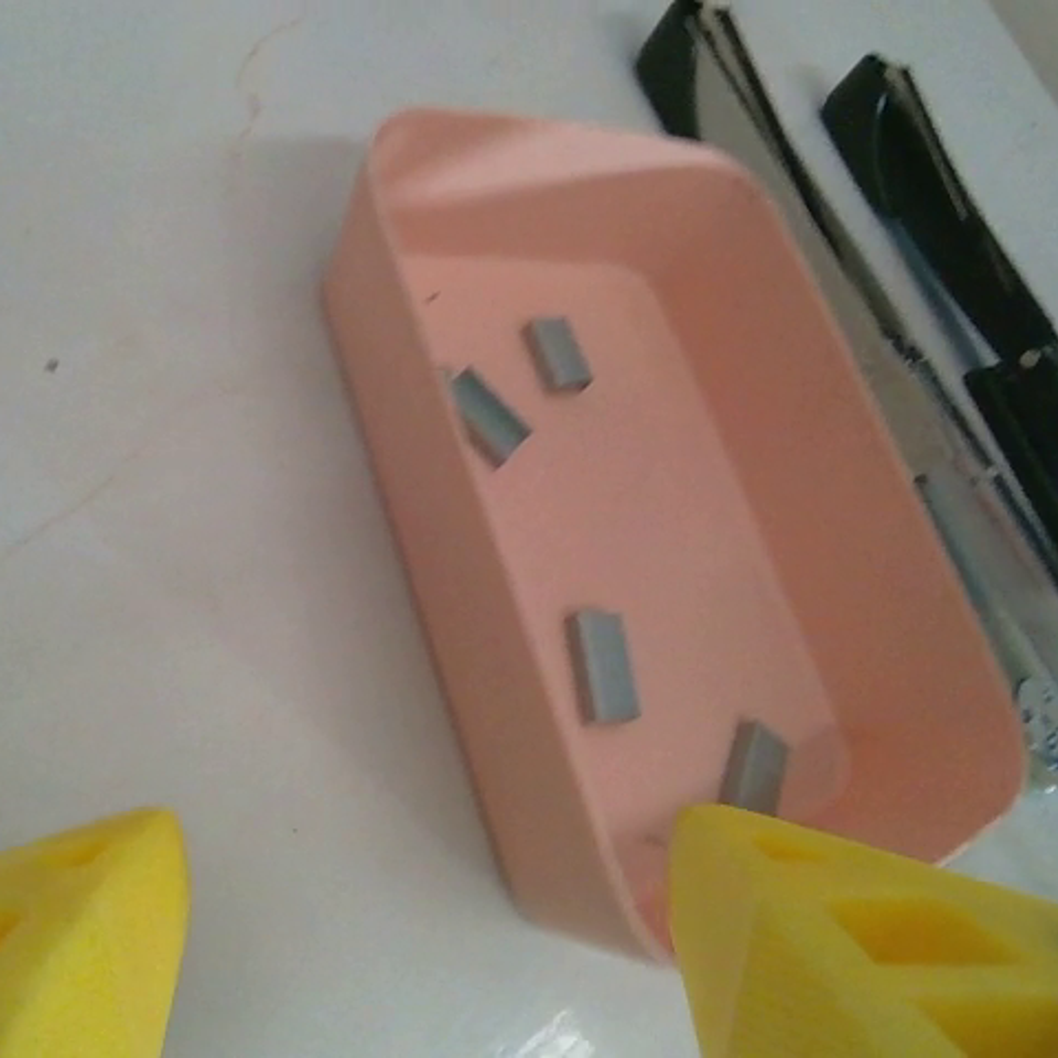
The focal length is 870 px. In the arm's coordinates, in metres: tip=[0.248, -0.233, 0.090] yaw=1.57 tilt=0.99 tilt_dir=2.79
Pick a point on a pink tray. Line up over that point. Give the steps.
Pink tray: at (717, 497)
Where the gripper would land: (233, 890)
Offset right in the picture ≈ 0.130 m
Offset up in the picture ≈ 0.107 m
Picture right, in the arm's axes = (cos(yaw), sin(yaw)) = (cos(1.57), sin(1.57)) = (0.001, 1.000)
Picture up, in the arm's axes = (-sin(yaw), cos(yaw)) = (-1.000, 0.001)
Move = offset right * picture right + offset up * picture up = 0.130 * (0.001, 1.000) + 0.107 * (-1.000, 0.001) = (-0.107, 0.130) m
New position = tip + move = (0.248, -0.233) + (-0.107, 0.130) = (0.141, -0.103) m
Distance to move = sqrt((-0.107)^2 + 0.130^2) = 0.168 m
Lined up before the move (within 0.02 m)? 0.168 >= 0.02, so no
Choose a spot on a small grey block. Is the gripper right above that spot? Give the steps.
Small grey block: at (596, 629)
Where the gripper would land: (233, 890)
Offset right in the picture ≈ 0.079 m
Offset up in the picture ≈ 0.058 m
Picture right, in the arm's axes = (cos(yaw), sin(yaw)) = (cos(1.57), sin(1.57)) = (0.001, 1.000)
Picture up, in the arm's axes = (-sin(yaw), cos(yaw)) = (-1.000, 0.001)
Move = offset right * picture right + offset up * picture up = 0.079 * (0.001, 1.000) + 0.058 * (-1.000, 0.001) = (-0.058, 0.079) m
New position = tip + move = (0.248, -0.233) + (-0.058, 0.079) = (0.190, -0.154) m
Distance to move = sqrt((-0.058)^2 + 0.079^2) = 0.098 m
Lined up (within 0.02 m)? 0.098 >= 0.02, so no
